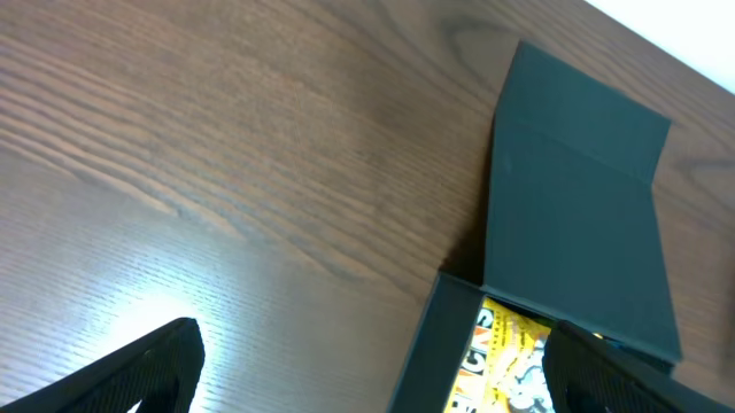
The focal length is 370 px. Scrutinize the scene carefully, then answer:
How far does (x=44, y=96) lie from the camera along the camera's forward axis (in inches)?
11.06

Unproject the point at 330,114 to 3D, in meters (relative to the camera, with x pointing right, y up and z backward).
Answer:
(-0.035, 0.082, -0.328)

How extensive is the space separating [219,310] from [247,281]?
0.106ft

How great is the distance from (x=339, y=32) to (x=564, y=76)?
0.759 feet

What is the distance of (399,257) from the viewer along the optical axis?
343 mm

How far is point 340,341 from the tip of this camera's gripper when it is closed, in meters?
0.254

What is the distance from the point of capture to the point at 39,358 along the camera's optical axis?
0.929ft

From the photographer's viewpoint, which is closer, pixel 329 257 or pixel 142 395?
pixel 142 395

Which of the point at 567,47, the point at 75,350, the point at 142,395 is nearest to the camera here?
the point at 142,395

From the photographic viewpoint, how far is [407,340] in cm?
34.6

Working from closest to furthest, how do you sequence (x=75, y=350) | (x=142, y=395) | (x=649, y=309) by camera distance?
(x=142, y=395), (x=75, y=350), (x=649, y=309)

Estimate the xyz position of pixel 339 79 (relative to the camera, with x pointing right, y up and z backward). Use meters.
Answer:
(-0.028, 0.113, -0.329)

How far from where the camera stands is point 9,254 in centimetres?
27.8

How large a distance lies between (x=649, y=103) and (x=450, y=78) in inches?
9.18

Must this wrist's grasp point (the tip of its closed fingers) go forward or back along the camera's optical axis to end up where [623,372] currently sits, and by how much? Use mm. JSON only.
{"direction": "back", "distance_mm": 28}

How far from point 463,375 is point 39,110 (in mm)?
383

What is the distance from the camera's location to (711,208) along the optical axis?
42.1 centimetres

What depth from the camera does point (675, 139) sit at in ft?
1.343

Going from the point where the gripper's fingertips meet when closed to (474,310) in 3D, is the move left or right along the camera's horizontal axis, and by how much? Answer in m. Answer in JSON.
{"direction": "right", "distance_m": 0.078}

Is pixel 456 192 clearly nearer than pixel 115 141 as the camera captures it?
No

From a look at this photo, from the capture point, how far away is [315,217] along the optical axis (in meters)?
0.326

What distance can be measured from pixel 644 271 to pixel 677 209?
12.9cm

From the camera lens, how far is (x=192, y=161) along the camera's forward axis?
30.4 cm

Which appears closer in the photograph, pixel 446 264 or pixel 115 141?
pixel 115 141

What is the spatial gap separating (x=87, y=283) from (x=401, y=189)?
10.49 inches

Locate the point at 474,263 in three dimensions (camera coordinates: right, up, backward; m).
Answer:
(0.100, -0.054, -0.359)

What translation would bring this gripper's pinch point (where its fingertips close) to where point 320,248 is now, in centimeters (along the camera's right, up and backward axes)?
(-4.2, -0.2, -23.2)
